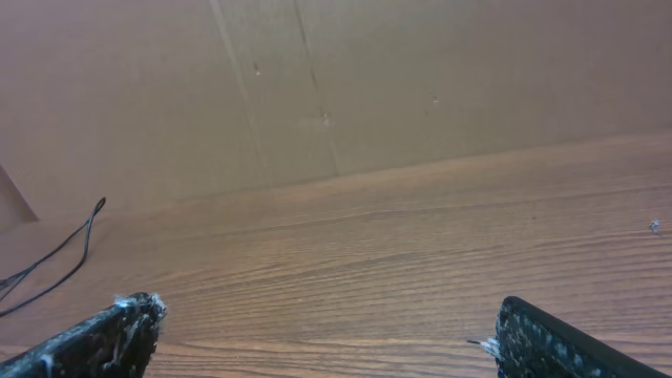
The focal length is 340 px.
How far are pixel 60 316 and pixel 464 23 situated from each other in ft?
2.355

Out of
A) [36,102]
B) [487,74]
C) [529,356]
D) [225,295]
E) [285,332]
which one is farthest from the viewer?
[36,102]

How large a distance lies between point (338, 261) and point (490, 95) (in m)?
0.371

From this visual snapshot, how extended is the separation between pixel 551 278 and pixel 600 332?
0.205 feet

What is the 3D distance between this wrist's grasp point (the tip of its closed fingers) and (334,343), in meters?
0.245

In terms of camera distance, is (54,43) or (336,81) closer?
(336,81)

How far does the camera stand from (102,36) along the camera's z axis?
632 mm

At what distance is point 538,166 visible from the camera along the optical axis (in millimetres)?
508

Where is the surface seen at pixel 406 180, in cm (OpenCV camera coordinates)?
(12.5, -1.3, 57.7)

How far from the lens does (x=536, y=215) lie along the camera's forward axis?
15.95 inches

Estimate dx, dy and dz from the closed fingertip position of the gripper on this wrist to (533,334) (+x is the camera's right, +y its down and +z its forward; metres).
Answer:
(0.048, 0.000, -0.015)

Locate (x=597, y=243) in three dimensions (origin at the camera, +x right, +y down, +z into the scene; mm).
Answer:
(268, 56, 341)

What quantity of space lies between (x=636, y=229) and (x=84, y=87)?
0.919 m

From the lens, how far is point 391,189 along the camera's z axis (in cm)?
56.0

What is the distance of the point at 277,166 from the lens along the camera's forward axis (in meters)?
0.681

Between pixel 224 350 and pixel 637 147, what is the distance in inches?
23.98

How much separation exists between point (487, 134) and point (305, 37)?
350mm

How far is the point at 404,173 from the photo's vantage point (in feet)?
1.972

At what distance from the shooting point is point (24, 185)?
83.8cm

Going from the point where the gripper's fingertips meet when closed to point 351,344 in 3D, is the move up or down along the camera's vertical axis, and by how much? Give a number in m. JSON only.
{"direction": "down", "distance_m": 0.108}

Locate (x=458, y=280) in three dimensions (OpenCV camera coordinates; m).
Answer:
(0.127, 0.095, 0.345)

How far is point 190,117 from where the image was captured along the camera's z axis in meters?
0.670

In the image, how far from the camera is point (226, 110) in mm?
650

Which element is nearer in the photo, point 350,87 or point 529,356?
point 529,356

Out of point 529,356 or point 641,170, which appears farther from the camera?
point 641,170

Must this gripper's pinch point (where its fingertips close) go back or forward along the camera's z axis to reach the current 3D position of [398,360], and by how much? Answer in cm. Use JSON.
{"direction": "forward", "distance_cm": 18.8}

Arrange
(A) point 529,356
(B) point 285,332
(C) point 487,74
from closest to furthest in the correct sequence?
(A) point 529,356
(B) point 285,332
(C) point 487,74
